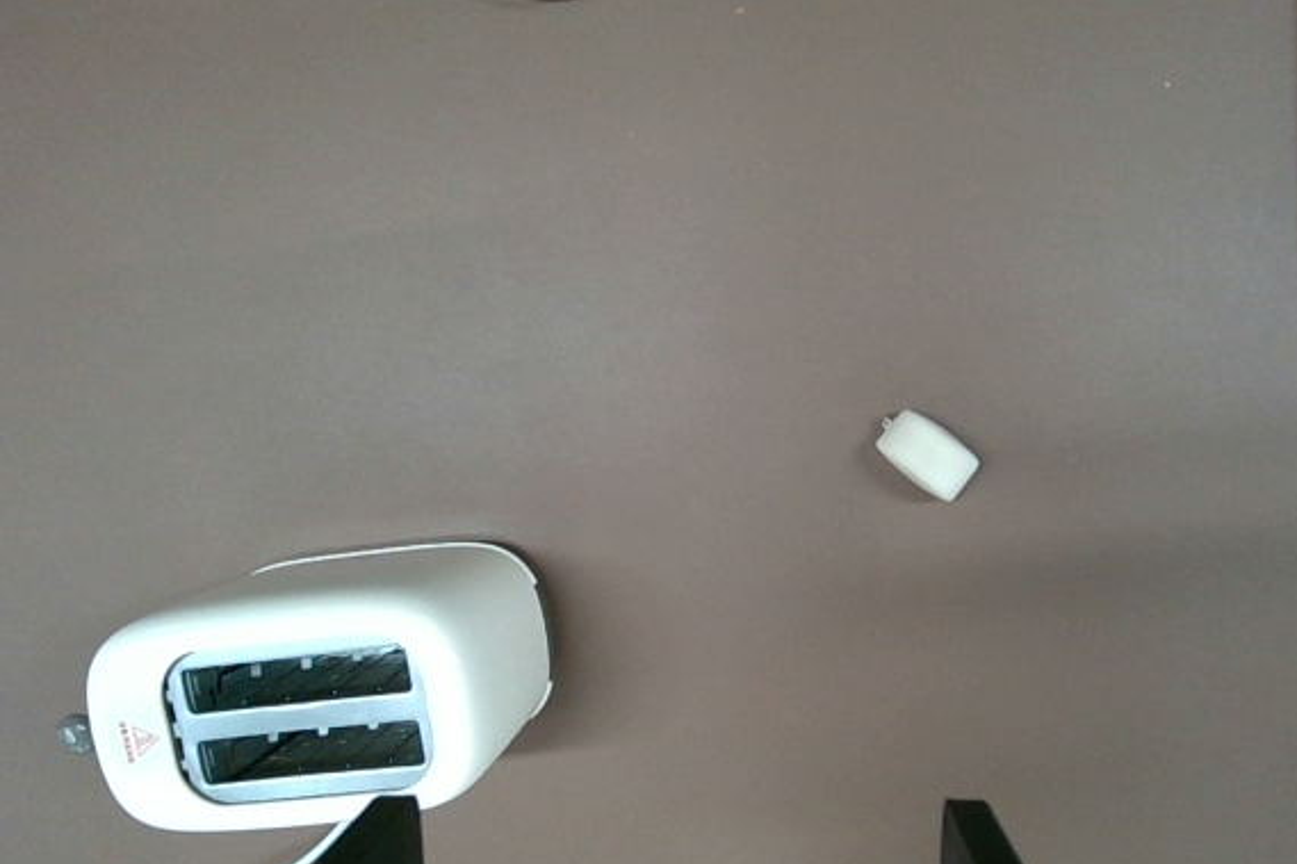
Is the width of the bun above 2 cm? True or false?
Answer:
true
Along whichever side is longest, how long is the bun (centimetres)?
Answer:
6.7 cm
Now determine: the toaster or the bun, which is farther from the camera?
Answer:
the bun
